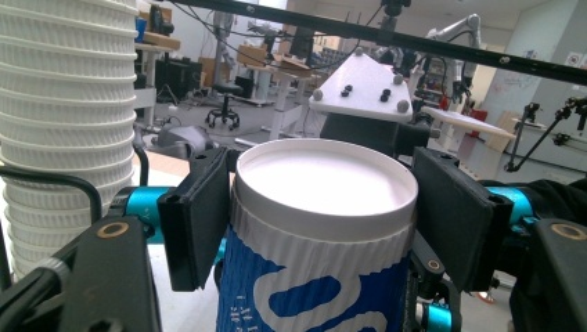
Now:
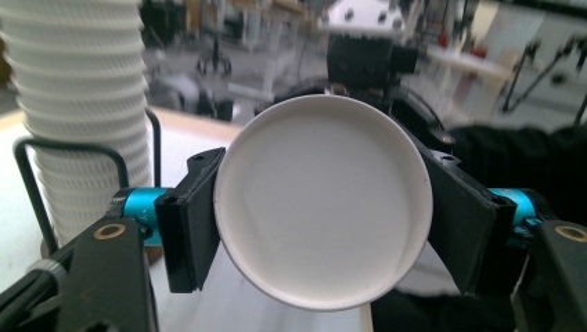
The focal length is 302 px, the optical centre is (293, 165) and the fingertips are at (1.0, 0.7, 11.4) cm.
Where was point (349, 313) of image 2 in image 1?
out of view
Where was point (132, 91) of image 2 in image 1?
[117, 123]
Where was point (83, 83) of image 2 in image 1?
[65, 111]
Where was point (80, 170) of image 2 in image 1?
[49, 204]
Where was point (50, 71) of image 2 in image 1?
[30, 95]
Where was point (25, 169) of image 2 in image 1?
out of view
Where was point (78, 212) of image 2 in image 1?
[41, 252]
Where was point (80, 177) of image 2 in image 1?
[48, 212]
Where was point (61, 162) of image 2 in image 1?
[29, 194]
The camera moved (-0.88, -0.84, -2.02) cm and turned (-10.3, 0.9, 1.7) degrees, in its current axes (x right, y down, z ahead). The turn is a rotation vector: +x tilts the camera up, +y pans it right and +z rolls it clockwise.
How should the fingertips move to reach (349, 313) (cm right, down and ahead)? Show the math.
In image 1: out of view, so can't triangulate
Depth by eye ≈ 27.4 cm
Right of the camera = (x - centre x) * depth / focal length = (349 - 293) * 27.4 / 302 = 5.1 cm
Down from the camera = (y - centre y) * depth / focal length = (313 - 165) * 27.4 / 302 = 13.4 cm
From the fingertips = (right, down, depth) - fingertips = (5.1, 13.4, 27.4) - (1.0, 0.7, 11.4) = (4.1, 12.7, 16.0) cm
Between the fingers? no
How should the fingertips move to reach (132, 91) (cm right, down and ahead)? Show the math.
In image 1: (117, 123)
Lens distortion: small
Without the rotation = (117, 123) rotated by (10.3, -0.9, -1.7) degrees = (101, 71)
Shift in x = 101 - 132 = -31 px
Pixels from centre = 101 - 293 = -192 px
Depth = (focal length * move right - pixels from centre * move ahead) / shift = (302 * (-0.88) - (-192) * (-2.02)) / (-31) = (-265.76 - 387.84) / (-31) = -653.6 / (-31) = 21.1 cm
Right of the camera ≈ -11.4 cm
Down from the camera ≈ -5.2 cm
From the fingertips = (right, down, depth) - fingertips = (-11.4, -5.2, 21.1) - (1.0, 0.7, 11.4) = (-12.4, -5.9, 9.7) cm
Between the fingers? no
